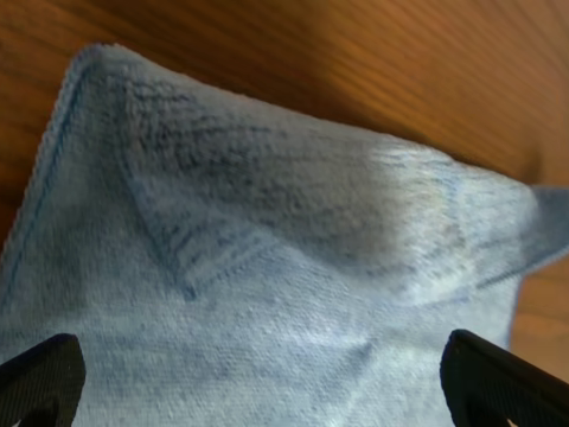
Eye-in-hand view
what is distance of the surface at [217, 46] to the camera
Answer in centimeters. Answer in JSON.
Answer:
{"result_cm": 13.0}
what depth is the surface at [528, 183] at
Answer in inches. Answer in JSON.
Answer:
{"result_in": 10.9}
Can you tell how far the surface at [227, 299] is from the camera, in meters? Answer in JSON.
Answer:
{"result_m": 0.136}
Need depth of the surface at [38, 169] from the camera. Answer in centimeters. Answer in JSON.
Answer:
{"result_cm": 9.9}
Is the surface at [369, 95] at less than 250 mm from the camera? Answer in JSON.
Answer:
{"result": true}
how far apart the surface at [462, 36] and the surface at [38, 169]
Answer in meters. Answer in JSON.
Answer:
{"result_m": 0.218}
